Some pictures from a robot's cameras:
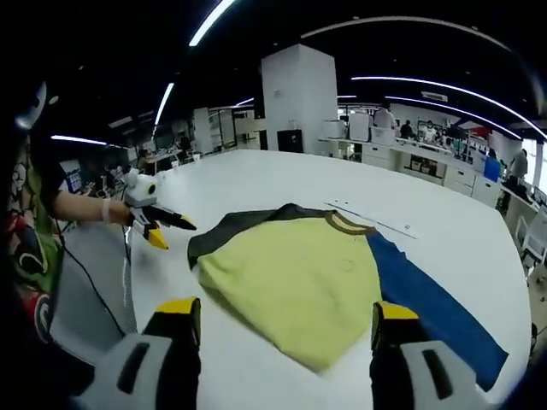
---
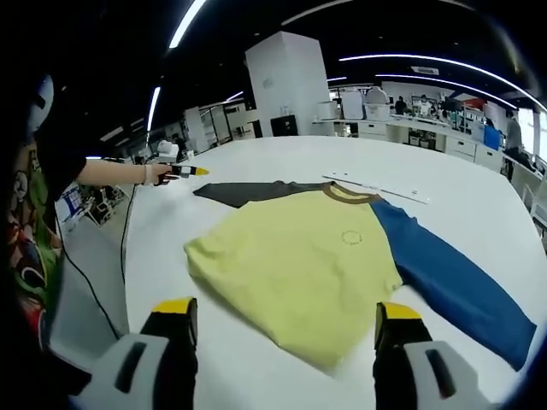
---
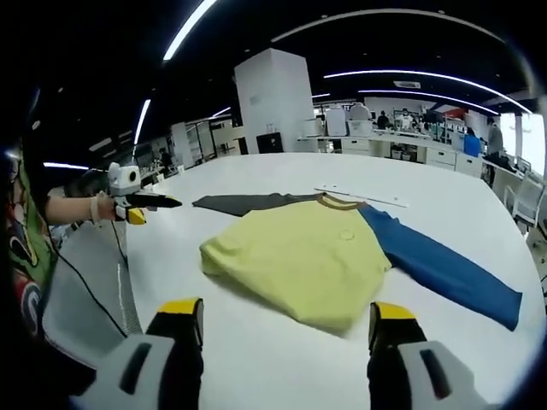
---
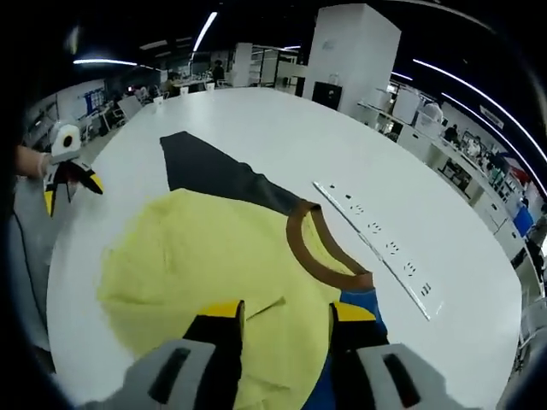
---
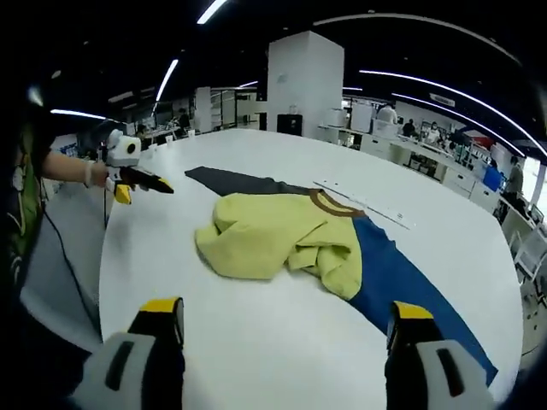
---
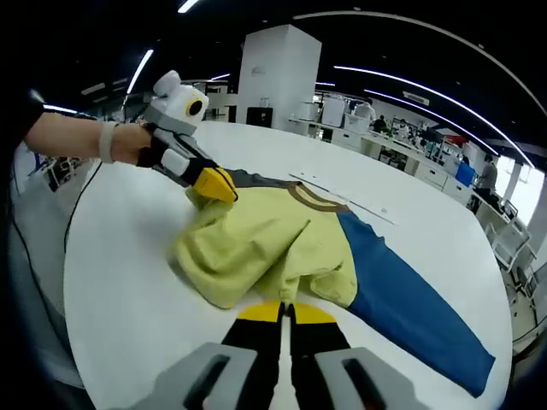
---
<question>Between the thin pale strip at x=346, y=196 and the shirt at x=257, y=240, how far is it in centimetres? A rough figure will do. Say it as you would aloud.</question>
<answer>Twenty-nine centimetres</answer>
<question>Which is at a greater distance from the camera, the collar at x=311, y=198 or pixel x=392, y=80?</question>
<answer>Pixel x=392, y=80</answer>
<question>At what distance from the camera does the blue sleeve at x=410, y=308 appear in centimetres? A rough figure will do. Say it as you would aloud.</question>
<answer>Seventeen centimetres</answer>
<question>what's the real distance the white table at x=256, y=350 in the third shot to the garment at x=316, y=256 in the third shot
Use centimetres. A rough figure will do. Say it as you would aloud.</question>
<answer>Seventeen centimetres</answer>
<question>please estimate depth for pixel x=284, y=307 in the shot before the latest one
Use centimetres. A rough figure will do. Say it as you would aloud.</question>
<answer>Twenty centimetres</answer>
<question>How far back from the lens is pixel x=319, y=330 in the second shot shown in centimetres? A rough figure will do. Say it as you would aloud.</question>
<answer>Sixteen centimetres</answer>
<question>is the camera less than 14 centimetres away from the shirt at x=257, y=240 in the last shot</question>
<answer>No</answer>
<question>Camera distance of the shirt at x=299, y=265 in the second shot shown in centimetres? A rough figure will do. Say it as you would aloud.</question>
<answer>Twenty-four centimetres</answer>
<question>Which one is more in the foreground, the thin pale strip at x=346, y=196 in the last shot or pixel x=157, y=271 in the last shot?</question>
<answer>Pixel x=157, y=271 in the last shot</answer>
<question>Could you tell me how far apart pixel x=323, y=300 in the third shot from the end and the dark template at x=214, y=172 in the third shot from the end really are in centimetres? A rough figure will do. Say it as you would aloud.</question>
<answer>Twenty-seven centimetres</answer>
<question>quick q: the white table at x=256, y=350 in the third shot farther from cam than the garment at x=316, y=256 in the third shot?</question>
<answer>No</answer>
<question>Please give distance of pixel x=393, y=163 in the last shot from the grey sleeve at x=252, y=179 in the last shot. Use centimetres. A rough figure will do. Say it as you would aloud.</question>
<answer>Four hundred sixty-six centimetres</answer>
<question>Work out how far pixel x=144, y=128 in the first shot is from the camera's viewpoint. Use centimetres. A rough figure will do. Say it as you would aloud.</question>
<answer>Four hundred ten centimetres</answer>
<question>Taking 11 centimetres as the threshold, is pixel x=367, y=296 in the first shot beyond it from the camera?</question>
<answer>Yes</answer>
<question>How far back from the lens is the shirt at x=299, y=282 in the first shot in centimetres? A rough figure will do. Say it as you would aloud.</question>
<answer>Twenty-eight centimetres</answer>
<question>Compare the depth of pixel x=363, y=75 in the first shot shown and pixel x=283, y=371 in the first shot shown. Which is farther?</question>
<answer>Pixel x=363, y=75 in the first shot shown</answer>
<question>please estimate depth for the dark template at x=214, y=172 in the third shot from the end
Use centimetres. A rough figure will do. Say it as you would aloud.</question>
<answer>Thirty centimetres</answer>
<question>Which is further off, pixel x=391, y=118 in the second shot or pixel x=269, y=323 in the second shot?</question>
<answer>Pixel x=391, y=118 in the second shot</answer>
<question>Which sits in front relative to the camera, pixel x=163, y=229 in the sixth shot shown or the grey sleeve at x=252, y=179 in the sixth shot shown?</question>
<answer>Pixel x=163, y=229 in the sixth shot shown</answer>
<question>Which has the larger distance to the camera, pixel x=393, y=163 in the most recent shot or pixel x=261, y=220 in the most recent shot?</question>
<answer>Pixel x=393, y=163 in the most recent shot</answer>
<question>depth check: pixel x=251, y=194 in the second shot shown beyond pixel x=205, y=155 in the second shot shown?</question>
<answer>No</answer>
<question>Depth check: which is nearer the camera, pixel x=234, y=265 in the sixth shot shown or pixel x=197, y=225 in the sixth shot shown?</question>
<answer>Pixel x=234, y=265 in the sixth shot shown</answer>
